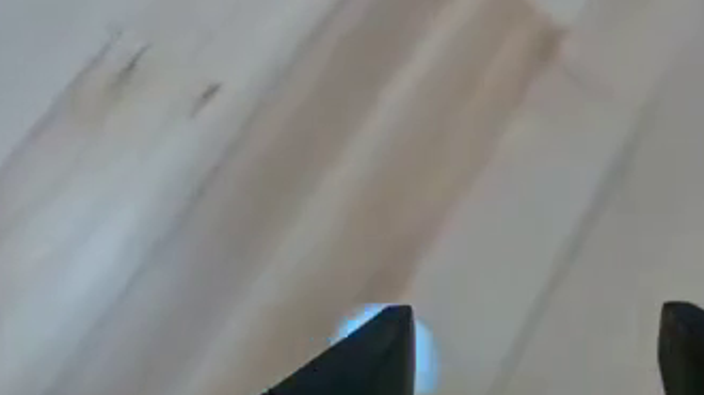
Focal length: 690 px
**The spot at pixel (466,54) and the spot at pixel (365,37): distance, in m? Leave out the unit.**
0.039

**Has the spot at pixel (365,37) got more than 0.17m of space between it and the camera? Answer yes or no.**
Yes

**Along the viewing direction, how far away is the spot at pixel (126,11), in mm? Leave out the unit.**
258

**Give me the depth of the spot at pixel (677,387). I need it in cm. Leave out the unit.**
9.2

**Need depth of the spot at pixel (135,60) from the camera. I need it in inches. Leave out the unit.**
10.0

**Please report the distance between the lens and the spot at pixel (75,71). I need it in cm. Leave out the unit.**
25.2

